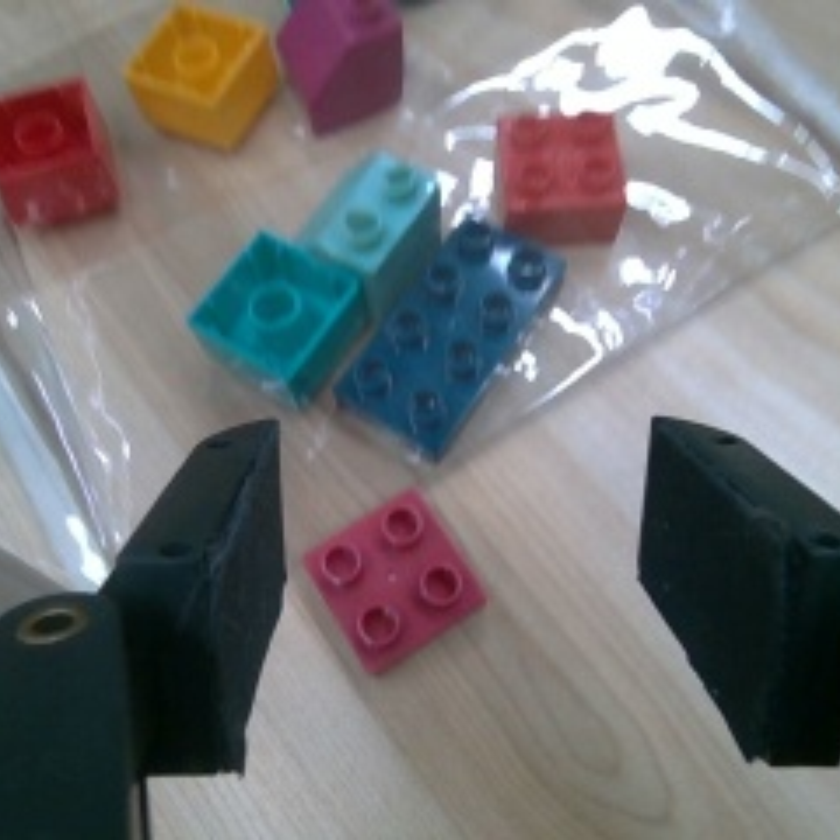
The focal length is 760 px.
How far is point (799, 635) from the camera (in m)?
0.072
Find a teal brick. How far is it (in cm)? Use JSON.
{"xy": [274, 320], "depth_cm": 19.5}
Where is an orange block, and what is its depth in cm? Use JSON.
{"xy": [204, 68], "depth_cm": 21.8}
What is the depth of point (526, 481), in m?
0.188
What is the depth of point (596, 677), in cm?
17.0
